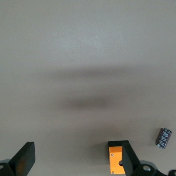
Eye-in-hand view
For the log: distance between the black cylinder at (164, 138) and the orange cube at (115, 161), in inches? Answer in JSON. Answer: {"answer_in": 6.8}
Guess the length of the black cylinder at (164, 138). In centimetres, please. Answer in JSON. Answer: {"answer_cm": 6.6}
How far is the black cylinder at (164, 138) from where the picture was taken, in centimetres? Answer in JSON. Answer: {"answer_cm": 47.9}
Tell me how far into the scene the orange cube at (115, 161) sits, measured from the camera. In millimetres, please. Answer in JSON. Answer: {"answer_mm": 459}
